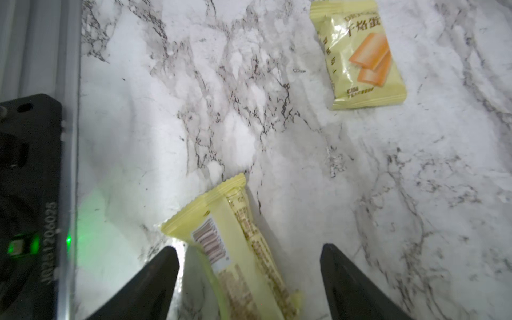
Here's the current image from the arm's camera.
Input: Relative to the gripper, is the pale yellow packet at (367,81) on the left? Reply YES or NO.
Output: NO
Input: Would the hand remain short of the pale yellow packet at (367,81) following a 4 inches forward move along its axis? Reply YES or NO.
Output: NO
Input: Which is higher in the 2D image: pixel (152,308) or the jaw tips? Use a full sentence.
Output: In the 2D image, the jaw tips appear higher than pixel (152,308).
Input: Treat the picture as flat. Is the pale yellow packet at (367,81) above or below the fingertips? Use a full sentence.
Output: In the picture, the pale yellow packet at (367,81) is above the fingertips.
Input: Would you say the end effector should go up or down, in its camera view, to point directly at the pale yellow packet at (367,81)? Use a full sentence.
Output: For the jaws to point directly at the pale yellow packet at (367,81), the camera frame direction is up.
